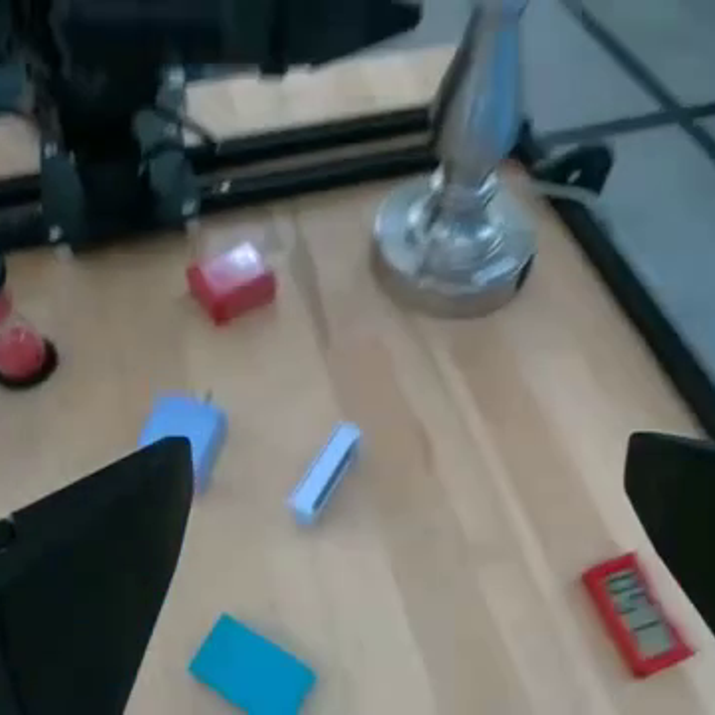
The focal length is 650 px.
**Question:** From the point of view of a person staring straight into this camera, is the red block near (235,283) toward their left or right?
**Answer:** Right

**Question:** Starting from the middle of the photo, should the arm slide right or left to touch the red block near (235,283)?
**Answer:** Left

